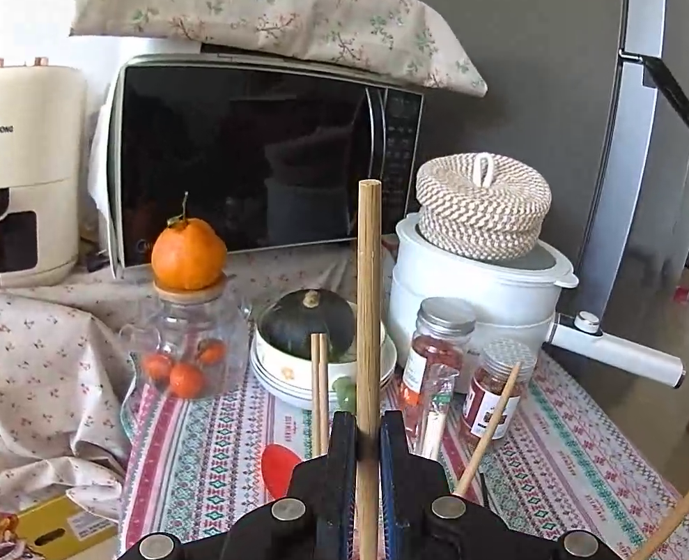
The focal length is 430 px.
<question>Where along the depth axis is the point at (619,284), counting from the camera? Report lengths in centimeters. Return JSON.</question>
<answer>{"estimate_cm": 60.8}</answer>
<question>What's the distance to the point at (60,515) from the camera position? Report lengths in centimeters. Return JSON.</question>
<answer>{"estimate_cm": 45.5}</answer>
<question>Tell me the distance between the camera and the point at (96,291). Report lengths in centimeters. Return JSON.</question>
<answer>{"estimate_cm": 48.7}</answer>
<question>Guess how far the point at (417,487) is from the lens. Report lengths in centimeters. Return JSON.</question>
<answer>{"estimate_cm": 8.0}</answer>
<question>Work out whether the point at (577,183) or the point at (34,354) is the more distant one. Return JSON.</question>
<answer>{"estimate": "point at (577,183)"}</answer>
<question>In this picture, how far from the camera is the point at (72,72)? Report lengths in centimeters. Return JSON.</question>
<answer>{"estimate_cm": 42.2}</answer>
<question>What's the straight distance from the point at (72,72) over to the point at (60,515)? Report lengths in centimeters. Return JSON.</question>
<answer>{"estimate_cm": 61.0}</answer>
